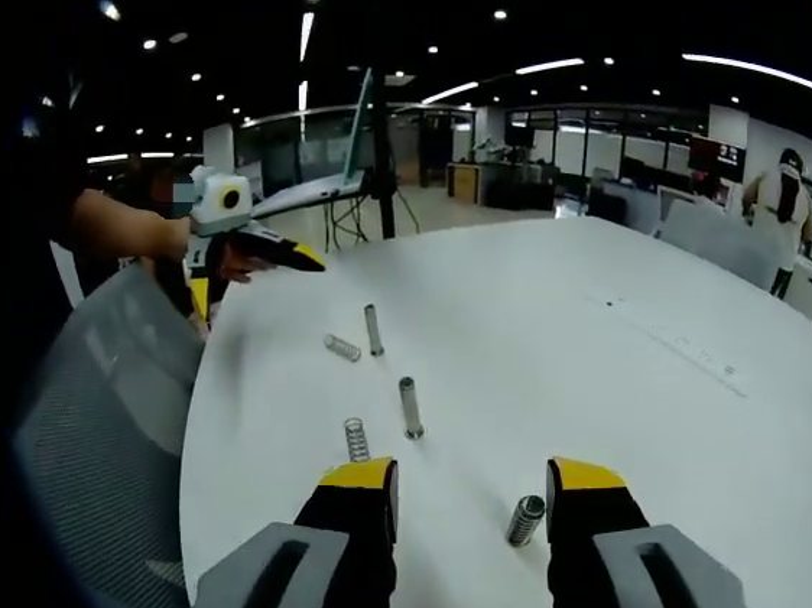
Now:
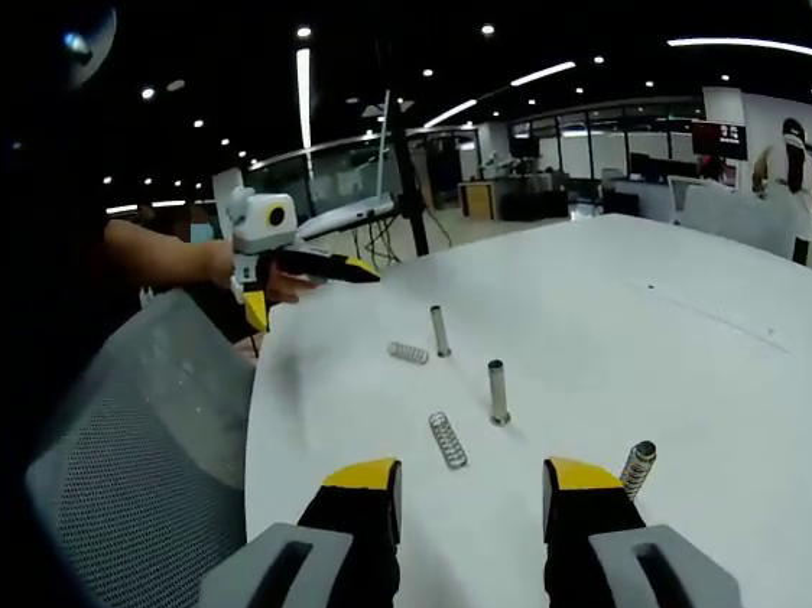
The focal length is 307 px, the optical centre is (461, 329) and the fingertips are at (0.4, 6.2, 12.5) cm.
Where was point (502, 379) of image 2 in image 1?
[413, 396]
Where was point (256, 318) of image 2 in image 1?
[197, 305]
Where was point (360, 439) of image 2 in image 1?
[288, 432]
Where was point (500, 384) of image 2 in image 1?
[411, 402]
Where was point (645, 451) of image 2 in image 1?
[531, 507]
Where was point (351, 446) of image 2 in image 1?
[280, 438]
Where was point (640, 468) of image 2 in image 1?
[526, 523]
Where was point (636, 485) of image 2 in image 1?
[525, 534]
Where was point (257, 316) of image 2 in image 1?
[199, 304]
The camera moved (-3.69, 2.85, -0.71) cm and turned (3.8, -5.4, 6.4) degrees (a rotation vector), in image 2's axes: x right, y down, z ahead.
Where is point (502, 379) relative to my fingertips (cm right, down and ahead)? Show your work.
Same point in image 1: (413, 396)
Lens distortion: small
With the camera's turn undone = (413, 396) rotated by (-3.8, 5.4, -6.4) degrees = (451, 420)
Shift in x = 451 - 502 = -51 px
Pixels from centre = 451 - 461 = -10 px
Depth = (focal length * move right - pixels from centre * move ahead) / shift = (307 * (-3.69) - (-10) * (-0.71)) / (-51) = (-1132.83 - 7.1) / (-51) = -1139.93 / (-51) = 22.4 cm
Right of the camera = (x - centre x) * depth / focal length = (502 - 461) * 22.4 / 307 = 3.0 cm
Down from the camera = (y - centre y) * depth / focal length = (379 - 329) * 22.4 / 307 = 3.6 cm
From the fingertips = (right, down, depth) - fingertips = (3.0, 3.6, 22.4) - (0.4, 6.2, 12.5) = (2.6, -2.6, 9.9) cm
Would the fingertips close on that exact spot? no
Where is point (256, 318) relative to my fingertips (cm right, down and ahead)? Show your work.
Same point in image 1: (197, 305)
Lens distortion: too large to triangulate
Estimated depth ≈ 23.4 cm
Right of the camera ≈ -18.7 cm
Down from the camera ≈ -1.0 cm
From the fingertips = (right, down, depth) - fingertips = (-18.7, -1.0, 23.4) - (0.4, 6.2, 12.5) = (-19.1, -7.2, 10.9) cm
Would the fingertips close on that exact spot? no
